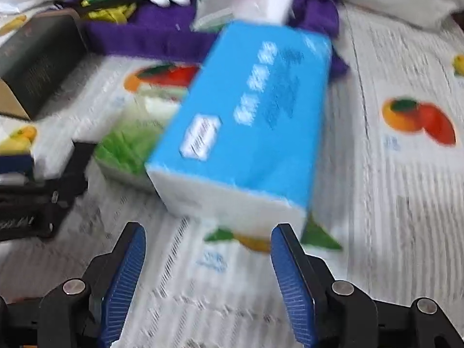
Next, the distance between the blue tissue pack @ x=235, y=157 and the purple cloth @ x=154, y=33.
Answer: Around 18.9 centimeters.
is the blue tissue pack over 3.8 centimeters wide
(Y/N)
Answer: Y.
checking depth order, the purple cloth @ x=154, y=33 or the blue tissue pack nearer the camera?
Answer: The blue tissue pack.
